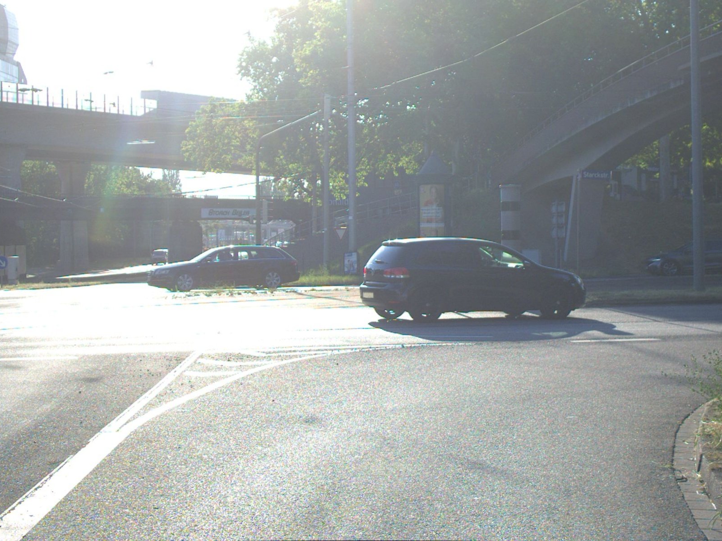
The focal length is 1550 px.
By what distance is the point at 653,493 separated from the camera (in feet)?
31.2

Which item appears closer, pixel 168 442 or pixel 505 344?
pixel 168 442

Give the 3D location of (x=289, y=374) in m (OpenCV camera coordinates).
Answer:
(-0.80, 1.15, 17.18)

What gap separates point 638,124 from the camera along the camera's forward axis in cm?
6212

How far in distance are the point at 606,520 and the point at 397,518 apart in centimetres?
115

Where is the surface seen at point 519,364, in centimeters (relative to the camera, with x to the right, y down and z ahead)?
(192, 112, 1872)

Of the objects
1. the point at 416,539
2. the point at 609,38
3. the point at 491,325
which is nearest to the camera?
the point at 416,539

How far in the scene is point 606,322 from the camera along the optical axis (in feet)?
89.4

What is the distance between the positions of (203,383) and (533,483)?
6.93 metres

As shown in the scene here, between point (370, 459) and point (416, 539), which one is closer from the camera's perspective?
point (416, 539)

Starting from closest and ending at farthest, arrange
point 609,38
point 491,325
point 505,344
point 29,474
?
point 29,474, point 505,344, point 491,325, point 609,38

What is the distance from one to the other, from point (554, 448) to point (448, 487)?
209 centimetres

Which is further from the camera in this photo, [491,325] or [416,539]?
[491,325]

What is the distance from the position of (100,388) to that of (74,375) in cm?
167

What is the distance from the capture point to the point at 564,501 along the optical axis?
30.0ft

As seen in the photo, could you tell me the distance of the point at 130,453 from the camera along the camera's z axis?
10899mm

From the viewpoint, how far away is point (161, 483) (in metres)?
9.48

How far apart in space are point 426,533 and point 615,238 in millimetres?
67633

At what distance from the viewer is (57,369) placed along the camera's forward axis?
18.0m

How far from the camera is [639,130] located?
204 ft

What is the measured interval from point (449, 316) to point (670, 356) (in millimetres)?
9057

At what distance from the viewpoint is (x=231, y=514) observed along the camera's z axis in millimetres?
8574

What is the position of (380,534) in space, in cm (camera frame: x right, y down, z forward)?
(10, 136, 801)
